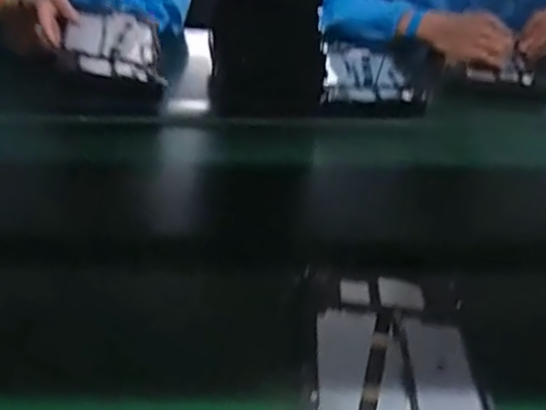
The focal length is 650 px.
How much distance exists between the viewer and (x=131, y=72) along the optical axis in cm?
91.0

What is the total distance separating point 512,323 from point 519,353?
0.030 m

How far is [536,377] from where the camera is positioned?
0.614 metres

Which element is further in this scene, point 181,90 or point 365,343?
point 181,90

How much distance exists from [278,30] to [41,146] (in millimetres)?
391

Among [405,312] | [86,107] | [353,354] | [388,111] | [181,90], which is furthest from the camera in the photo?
[181,90]

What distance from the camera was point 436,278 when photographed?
68.0 centimetres

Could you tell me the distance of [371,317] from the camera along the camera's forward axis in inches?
24.45

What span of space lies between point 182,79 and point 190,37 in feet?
0.268

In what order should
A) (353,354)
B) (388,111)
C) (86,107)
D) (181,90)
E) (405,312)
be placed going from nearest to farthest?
(353,354) → (405,312) → (86,107) → (388,111) → (181,90)

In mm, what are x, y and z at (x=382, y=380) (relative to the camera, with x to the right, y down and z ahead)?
(90, 148, 557)

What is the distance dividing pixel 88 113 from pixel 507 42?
2.151ft

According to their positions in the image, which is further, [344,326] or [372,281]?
[372,281]

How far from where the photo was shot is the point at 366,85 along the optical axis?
1.039m

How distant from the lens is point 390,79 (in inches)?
41.89

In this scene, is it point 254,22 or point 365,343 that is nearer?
point 365,343

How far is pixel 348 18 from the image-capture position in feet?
4.094

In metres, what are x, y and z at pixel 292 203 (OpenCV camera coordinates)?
(0.027, -0.001, 1.025)

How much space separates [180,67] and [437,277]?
778mm

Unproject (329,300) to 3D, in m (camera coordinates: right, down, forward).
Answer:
(0.053, 0.092, 0.632)

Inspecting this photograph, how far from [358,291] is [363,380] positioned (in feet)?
0.379

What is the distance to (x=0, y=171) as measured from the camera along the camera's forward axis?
0.947 m

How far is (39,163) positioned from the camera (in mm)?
961
